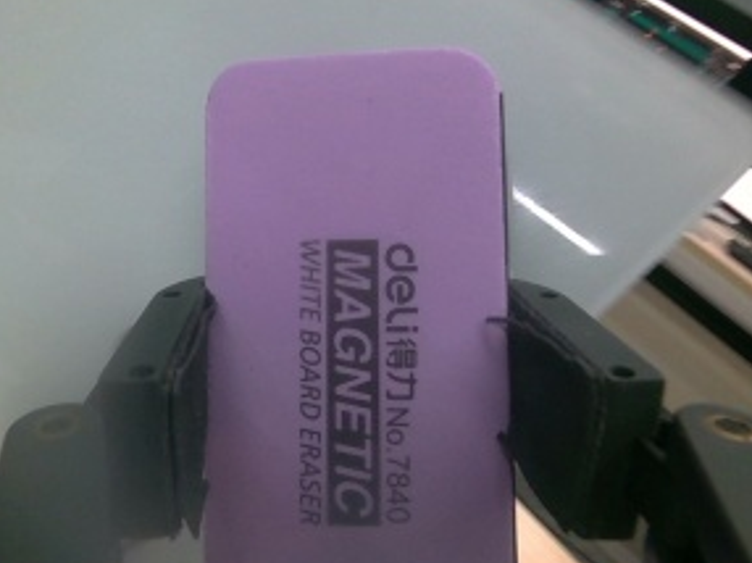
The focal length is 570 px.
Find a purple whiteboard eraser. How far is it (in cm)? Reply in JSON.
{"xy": [361, 501], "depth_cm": 8.0}
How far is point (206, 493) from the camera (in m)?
0.083
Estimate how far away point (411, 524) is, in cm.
7.9
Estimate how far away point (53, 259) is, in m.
0.160
